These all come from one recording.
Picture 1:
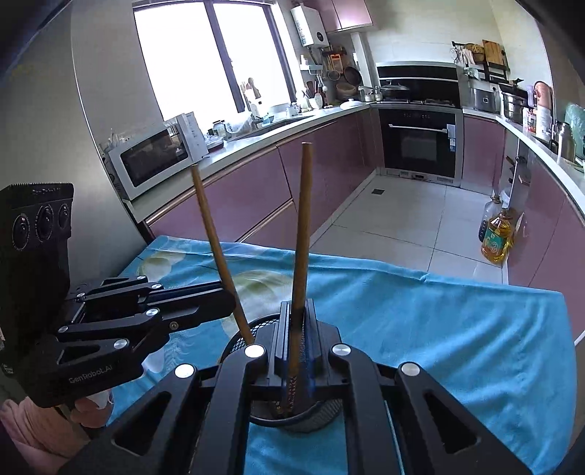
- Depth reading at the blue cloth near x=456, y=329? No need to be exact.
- Around 0.2 m.
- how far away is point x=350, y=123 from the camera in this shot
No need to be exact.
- Around 1.6 m.
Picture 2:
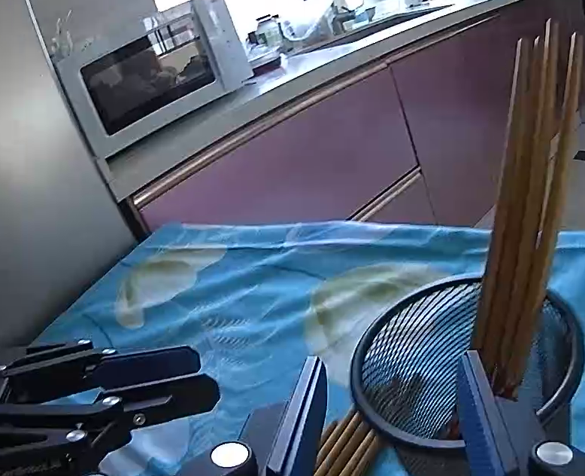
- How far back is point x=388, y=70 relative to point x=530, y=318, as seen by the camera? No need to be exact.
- Around 1.0 m.
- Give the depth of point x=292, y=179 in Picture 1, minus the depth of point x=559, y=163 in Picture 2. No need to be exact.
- 1.0 m.
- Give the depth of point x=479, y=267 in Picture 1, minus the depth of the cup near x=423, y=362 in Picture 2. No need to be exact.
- 0.8 m.
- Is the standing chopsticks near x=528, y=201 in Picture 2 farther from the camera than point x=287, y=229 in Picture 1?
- No.
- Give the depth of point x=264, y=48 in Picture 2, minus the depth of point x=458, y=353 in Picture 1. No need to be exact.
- 1.3 m.
